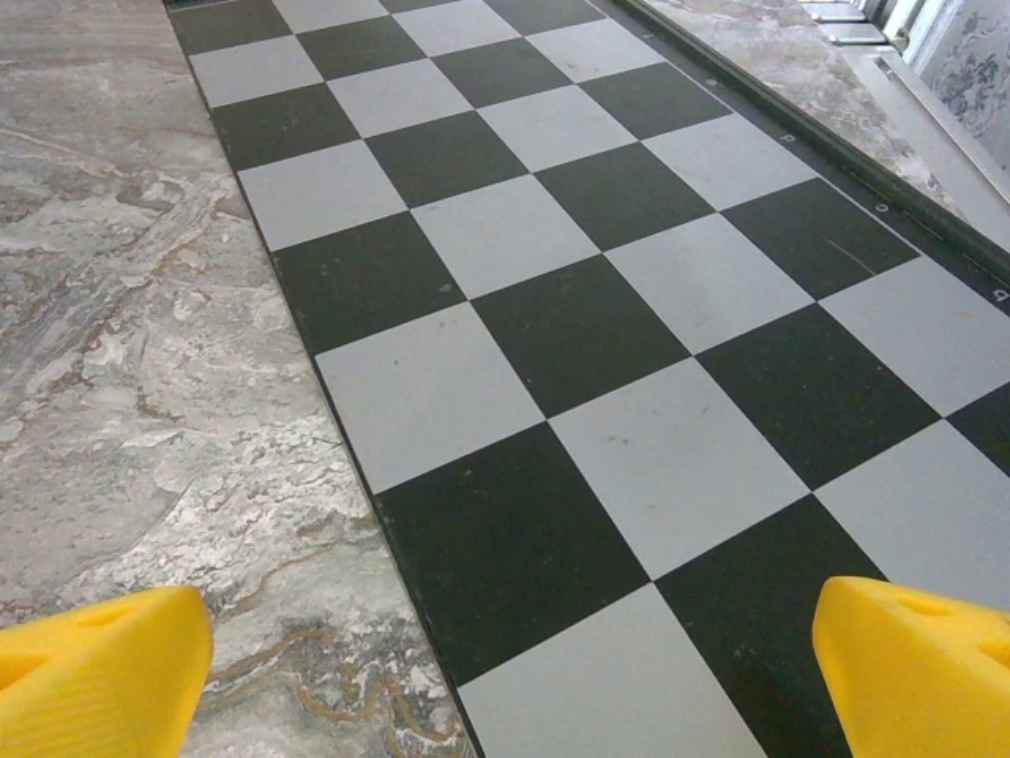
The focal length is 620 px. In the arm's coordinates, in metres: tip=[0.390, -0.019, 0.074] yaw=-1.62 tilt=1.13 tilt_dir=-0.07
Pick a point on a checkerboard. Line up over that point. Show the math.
Checkerboard: at (650, 387)
Spot straight below the gripper: (512, 646)
Offset right in the image: about 0.032 m
Offset up in the image: about 0.055 m
Image right, in the arm's axes = (cos(yaw), sin(yaw)) = (cos(-1.62), sin(-1.62)) = (-0.049, -0.999)
Image up, in the arm's axes = (-sin(yaw), cos(yaw)) = (0.999, -0.049)
Move = offset right * image right + offset up * image up = 0.032 * (-0.049, -0.999) + 0.055 * (0.999, -0.049) = (0.053, -0.035) m
Target = tip + move = (0.390, -0.019) + (0.053, -0.035) = (0.443, -0.054) m
Distance to move = sqrt(0.053^2 + (-0.035)^2) = 0.064 m
Already lined up (within 0.02 m)? 0.064 >= 0.02, so no
